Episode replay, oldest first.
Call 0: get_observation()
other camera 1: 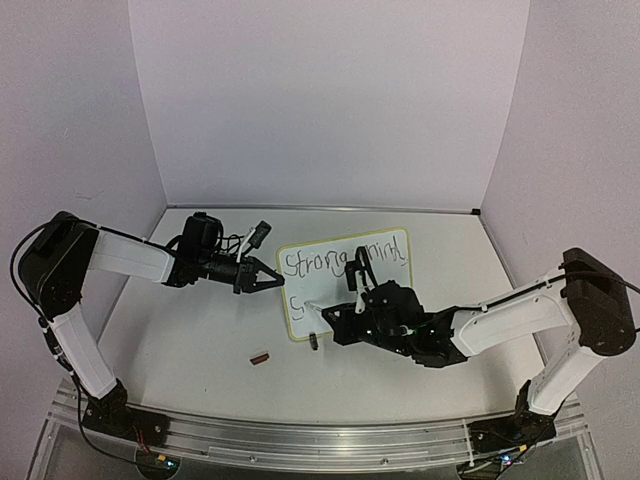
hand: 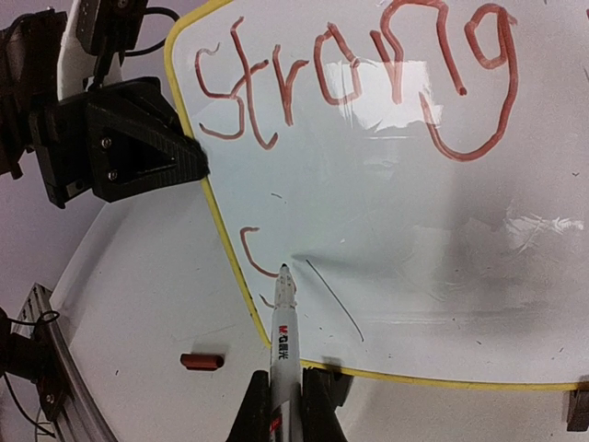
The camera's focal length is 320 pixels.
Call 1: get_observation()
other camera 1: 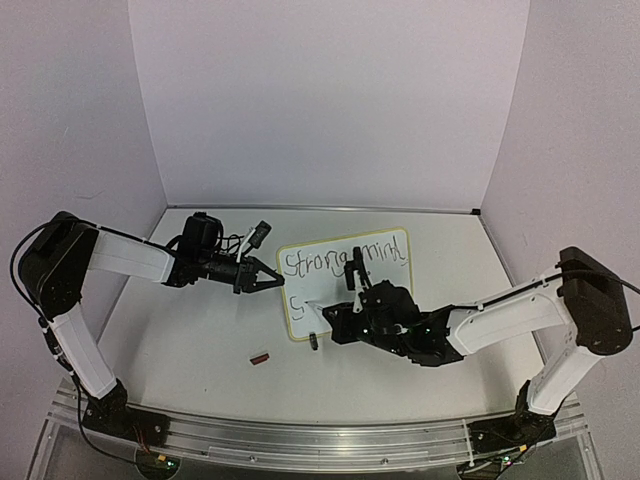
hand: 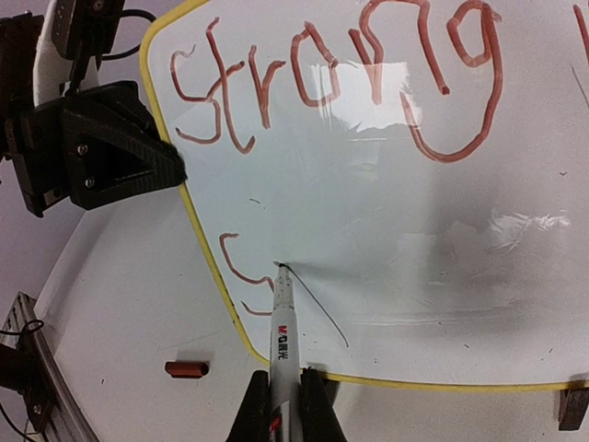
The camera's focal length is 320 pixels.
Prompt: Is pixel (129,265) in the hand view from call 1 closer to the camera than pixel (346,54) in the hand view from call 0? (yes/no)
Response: No

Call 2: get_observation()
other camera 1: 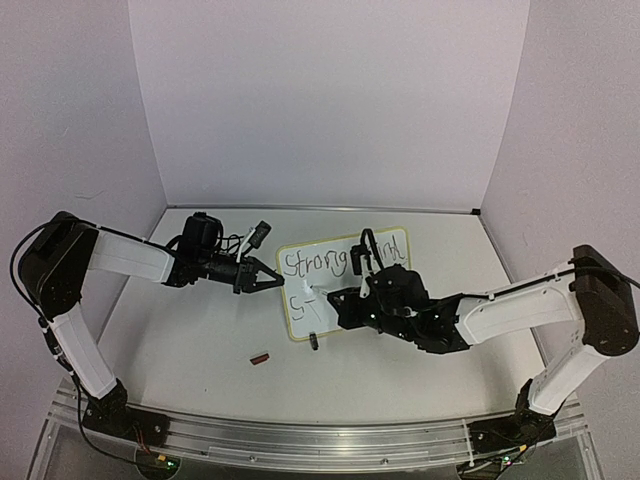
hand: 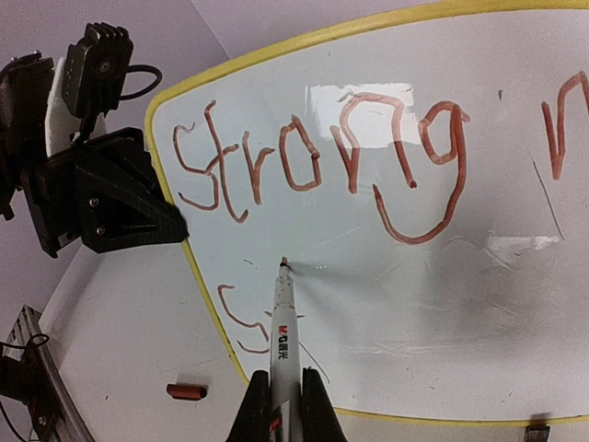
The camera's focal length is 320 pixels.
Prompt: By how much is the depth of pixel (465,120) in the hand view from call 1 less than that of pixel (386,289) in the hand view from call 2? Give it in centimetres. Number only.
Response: 4.3

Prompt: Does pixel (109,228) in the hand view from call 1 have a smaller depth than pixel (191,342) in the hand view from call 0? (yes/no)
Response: No

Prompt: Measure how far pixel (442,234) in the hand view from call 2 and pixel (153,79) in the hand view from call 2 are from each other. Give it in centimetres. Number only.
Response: 68.5

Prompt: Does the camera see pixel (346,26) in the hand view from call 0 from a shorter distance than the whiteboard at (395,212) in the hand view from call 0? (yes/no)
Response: Yes

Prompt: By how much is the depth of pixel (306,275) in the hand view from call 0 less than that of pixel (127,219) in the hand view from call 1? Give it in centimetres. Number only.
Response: 26.1

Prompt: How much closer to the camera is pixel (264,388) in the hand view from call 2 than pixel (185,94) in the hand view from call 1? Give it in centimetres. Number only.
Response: 4.7

